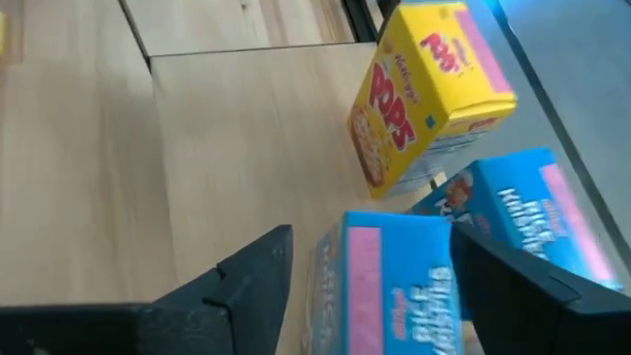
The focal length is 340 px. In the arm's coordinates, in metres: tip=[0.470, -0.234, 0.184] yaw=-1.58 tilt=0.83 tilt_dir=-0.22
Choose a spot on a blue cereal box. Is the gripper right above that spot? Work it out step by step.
Blue cereal box: at (396, 294)
Where the gripper would land: (362, 249)
Error right in the picture ≈ 0.012 m
Error up in the picture ≈ -0.015 m
Picture right, in the arm's axes = (cos(yaw), sin(yaw)) = (cos(-1.58), sin(-1.58)) = (-0.009, -1.000)
Picture up, in the arm's axes = (-sin(yaw), cos(yaw)) = (1.000, -0.009)
Move = error right × picture right + error up × picture up = 0.012 × (-0.009, -1.000) + (-0.015) × (1.000, -0.009) = (-0.015, -0.012) m
Goal = tip + move = (0.470, -0.234) + (-0.015, -0.012) = (0.455, -0.246) m
Distance to move = √((-0.015)² + (-0.012)²) = 0.019 m
Lined up (within 0.02 m)? 0.019 < 0.02, so yes
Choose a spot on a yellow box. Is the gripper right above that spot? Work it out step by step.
Yellow box: at (429, 88)
Where the gripper would land: (362, 249)
Error right in the picture ≈ 0.036 m
Error up in the picture ≈ 0.083 m
Picture right, in the arm's axes = (cos(yaw), sin(yaw)) = (cos(-1.58), sin(-1.58)) = (-0.009, -1.000)
Picture up, in the arm's axes = (-sin(yaw), cos(yaw)) = (1.000, -0.009)
Move = error right × picture right + error up × picture up = 0.036 × (-0.009, -1.000) + 0.083 × (1.000, -0.009) = (0.083, -0.037) m
Goal = tip + move = (0.470, -0.234) + (0.083, -0.037) = (0.553, -0.271) m
Distance to move = √(0.083² + (-0.037)²) = 0.091 m
Lined up (within 0.02 m)? 0.091 ≥ 0.02, so no
